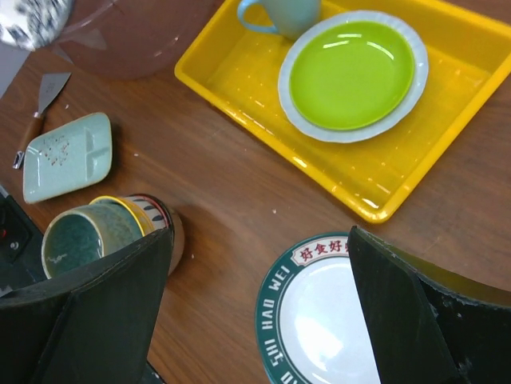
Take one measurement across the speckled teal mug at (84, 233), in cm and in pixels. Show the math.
Physical size ≈ 10.5 cm
Opposite edges: (41, 251), (130, 215)
Size in pixels = √((130 - 41)² + (251 - 215)²) = 96 px
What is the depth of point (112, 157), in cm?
56.3
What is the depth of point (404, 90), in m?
0.359
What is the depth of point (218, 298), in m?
0.436
